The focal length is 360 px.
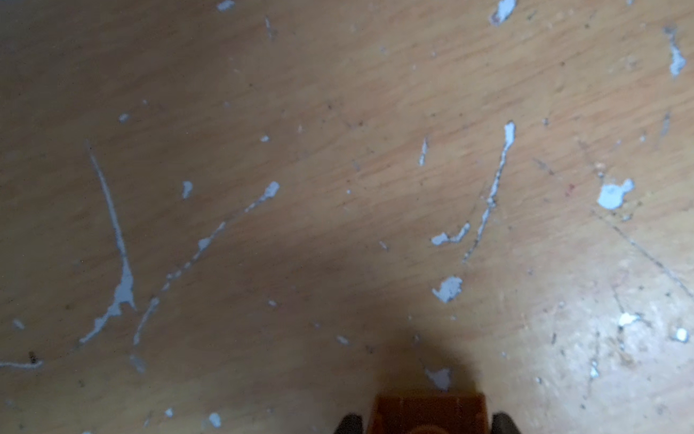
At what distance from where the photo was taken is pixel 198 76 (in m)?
0.108

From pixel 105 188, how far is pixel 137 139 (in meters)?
0.017

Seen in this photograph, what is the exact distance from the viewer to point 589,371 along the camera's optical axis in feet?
0.289

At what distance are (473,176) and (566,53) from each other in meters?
0.036

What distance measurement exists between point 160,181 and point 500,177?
9.5 cm

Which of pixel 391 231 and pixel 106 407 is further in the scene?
pixel 106 407

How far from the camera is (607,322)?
0.280 ft

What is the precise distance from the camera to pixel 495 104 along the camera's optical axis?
87 mm

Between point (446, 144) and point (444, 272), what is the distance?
0.106 feet

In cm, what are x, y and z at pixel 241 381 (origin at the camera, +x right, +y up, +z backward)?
(-3.1, -4.7, -11.6)

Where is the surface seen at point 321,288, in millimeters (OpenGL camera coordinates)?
(-6, -19, -106)

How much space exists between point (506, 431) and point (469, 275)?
0.120 ft

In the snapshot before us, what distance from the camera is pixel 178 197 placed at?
11.4 centimetres

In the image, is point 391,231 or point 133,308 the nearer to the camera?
point 391,231

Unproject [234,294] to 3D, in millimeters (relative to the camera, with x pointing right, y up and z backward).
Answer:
(-31, -22, -113)

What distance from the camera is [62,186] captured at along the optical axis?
0.403ft

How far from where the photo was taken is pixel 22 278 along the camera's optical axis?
0.429 ft

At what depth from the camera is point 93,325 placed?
0.127 meters

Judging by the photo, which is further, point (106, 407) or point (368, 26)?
point (106, 407)

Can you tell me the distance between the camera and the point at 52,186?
124 mm

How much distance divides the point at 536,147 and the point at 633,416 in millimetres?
77
